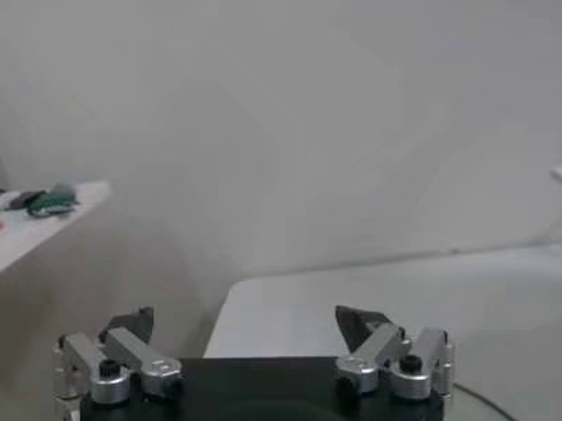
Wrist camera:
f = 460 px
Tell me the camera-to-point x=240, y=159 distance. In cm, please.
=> Approx. 65.5cm.
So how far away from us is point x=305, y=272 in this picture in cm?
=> Approx. 70.0cm.
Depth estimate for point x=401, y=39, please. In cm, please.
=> Approx. 58.9cm.
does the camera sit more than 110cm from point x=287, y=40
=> No.
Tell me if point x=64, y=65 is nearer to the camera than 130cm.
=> Yes.
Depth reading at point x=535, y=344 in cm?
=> Approx. 46.7cm.
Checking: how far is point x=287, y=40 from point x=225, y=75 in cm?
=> Approx. 9.4cm.
